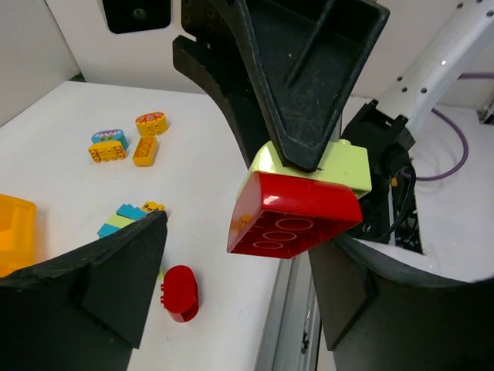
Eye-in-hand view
[request] In a horizontally flipped, selfie-style version of this photo, is the yellow-green lego at <343, 165> on the right or left?
[A] right [B] left
[reply] [B]
[request] In a selfie-style mirrored version of this photo, is the yellow-green lego at <343, 165> on the right side?
[A] yes [B] no
[reply] [B]
